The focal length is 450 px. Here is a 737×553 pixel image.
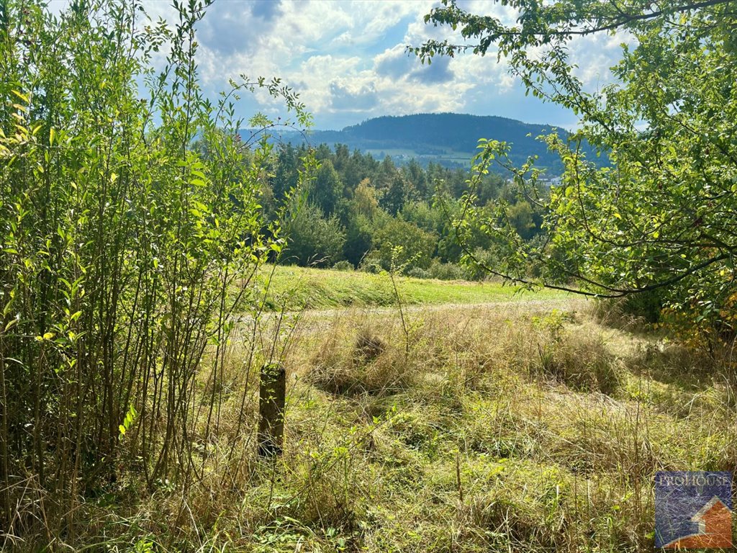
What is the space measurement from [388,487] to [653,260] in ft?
8.64

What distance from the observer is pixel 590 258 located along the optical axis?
4.20 m

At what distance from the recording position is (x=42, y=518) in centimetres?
232

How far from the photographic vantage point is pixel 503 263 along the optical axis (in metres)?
4.20

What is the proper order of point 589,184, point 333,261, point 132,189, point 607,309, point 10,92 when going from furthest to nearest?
1. point 333,261
2. point 607,309
3. point 589,184
4. point 132,189
5. point 10,92

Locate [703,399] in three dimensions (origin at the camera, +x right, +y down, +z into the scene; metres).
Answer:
(3.42, 1.26, 4.61)

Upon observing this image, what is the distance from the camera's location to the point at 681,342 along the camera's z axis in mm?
6516

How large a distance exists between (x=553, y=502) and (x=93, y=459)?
9.71 feet

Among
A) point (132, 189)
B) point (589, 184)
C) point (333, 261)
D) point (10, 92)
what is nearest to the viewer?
point (10, 92)

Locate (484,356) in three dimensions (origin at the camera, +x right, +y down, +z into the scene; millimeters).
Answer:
(1485, 1025, 5758)

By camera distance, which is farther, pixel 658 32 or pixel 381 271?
pixel 381 271

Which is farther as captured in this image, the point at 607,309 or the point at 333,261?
the point at 333,261

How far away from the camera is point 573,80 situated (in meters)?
4.07

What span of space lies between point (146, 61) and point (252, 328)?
6.52 feet

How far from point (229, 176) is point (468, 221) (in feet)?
7.80

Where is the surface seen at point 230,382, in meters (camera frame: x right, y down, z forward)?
(-1.38, 1.06, 4.51)

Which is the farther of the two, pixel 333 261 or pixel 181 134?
pixel 333 261

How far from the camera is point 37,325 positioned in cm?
244

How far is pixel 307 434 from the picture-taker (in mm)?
3637

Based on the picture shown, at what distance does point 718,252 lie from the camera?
3957mm

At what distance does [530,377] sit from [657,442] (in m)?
1.82

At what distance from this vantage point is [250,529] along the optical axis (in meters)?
2.61

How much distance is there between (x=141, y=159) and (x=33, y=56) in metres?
0.82
